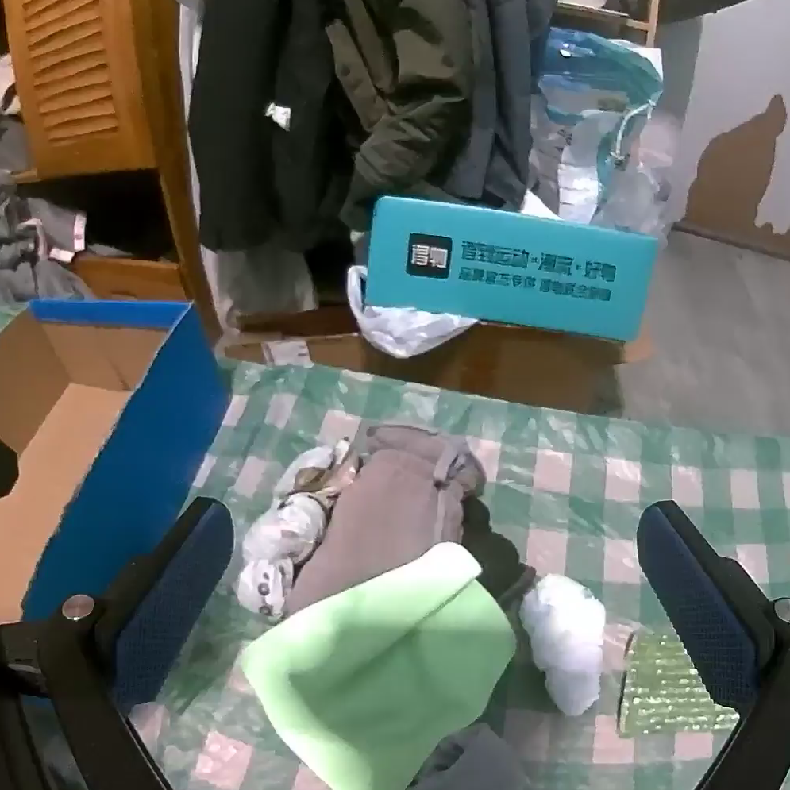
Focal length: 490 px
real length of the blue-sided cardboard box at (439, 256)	0.343 m
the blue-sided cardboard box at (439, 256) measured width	0.134 m
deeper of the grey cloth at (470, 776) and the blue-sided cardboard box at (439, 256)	the blue-sided cardboard box
